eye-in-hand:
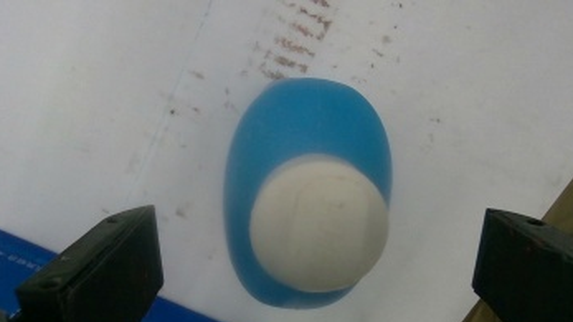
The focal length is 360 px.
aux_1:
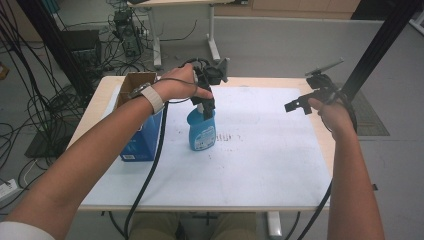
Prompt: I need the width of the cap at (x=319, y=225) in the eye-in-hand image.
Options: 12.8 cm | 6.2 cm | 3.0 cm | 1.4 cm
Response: 3.0 cm

